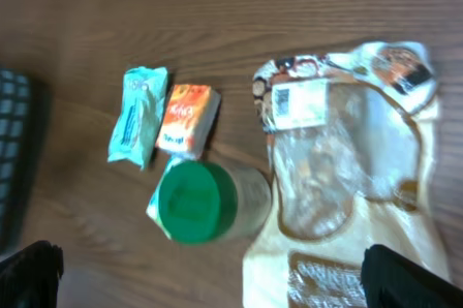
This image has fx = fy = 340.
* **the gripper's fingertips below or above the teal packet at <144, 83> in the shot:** below
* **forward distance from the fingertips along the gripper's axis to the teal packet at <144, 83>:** 32.5 cm
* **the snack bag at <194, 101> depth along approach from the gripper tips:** 25.6 cm
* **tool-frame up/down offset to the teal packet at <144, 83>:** 3.9 cm down
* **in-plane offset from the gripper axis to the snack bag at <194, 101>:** 2.6 cm to the left and 3.9 cm down
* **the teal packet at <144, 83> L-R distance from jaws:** 9.2 cm to the left
